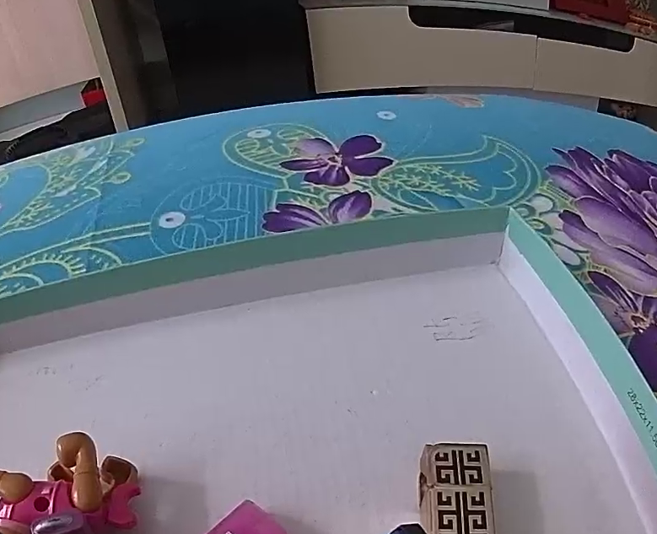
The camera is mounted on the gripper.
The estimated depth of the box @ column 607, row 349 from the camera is 17.5 centimeters.
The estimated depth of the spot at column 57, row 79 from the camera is 123.7 centimeters.
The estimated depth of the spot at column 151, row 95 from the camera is 131.9 centimeters.
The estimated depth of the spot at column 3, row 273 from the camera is 25.2 centimeters.
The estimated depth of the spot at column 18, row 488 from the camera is 12.2 centimeters.
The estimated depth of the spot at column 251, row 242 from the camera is 21.4 centimeters.
